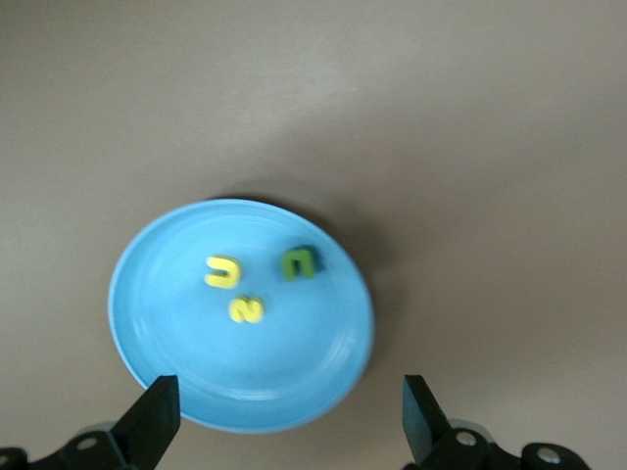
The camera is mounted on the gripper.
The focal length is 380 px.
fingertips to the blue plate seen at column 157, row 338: 182 mm.
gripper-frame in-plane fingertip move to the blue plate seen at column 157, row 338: Left by 117 mm / down by 29 mm.
